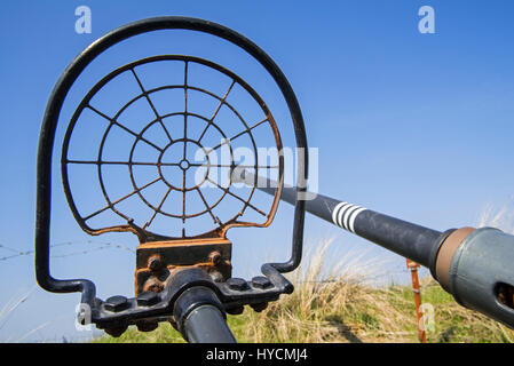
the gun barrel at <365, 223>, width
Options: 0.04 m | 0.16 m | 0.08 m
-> 0.08 m
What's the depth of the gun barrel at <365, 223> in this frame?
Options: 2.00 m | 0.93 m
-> 2.00 m
